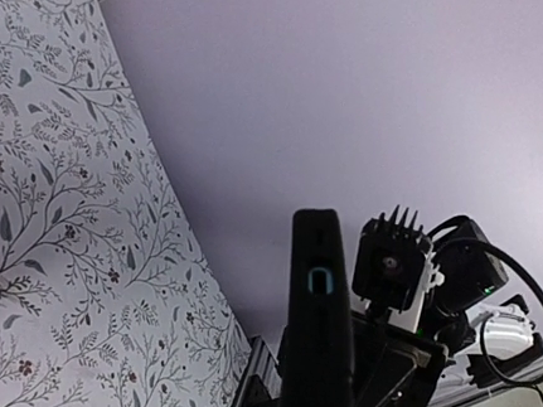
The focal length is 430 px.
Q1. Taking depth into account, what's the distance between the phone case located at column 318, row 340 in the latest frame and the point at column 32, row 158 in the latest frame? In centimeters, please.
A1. About 42.0 cm

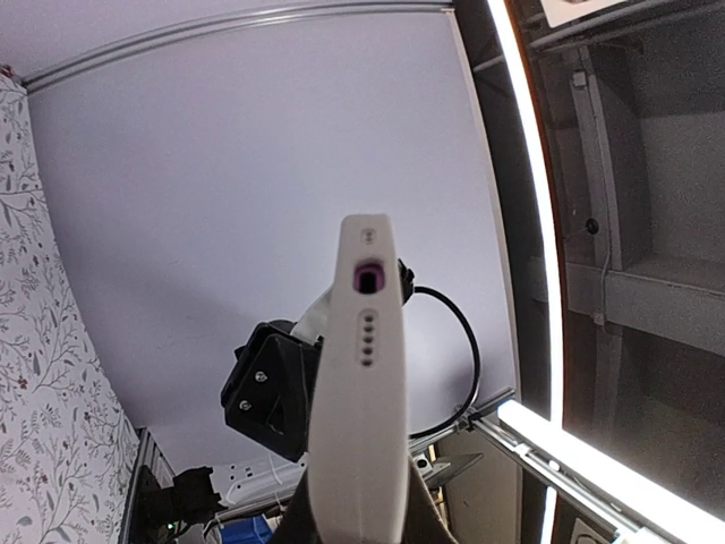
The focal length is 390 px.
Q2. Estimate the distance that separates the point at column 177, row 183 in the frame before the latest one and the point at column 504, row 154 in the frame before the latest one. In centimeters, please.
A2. About 58.3 cm

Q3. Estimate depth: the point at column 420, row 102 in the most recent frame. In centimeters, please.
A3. About 79.9 cm

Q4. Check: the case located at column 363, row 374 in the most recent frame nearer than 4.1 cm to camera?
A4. No

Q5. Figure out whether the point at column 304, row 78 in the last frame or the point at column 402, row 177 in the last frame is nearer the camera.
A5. The point at column 304, row 78 in the last frame

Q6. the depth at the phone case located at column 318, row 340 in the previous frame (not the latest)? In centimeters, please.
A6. About 7.6 cm

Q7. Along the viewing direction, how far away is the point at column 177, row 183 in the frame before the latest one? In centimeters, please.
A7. About 75.8 cm

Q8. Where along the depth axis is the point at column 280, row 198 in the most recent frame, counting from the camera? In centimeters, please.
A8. About 72.6 cm

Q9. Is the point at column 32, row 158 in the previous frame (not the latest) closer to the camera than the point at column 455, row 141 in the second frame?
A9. Yes

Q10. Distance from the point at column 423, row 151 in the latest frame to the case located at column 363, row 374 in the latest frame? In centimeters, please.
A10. About 80.9 cm

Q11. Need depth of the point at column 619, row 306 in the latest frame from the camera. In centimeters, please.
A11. About 208.6 cm

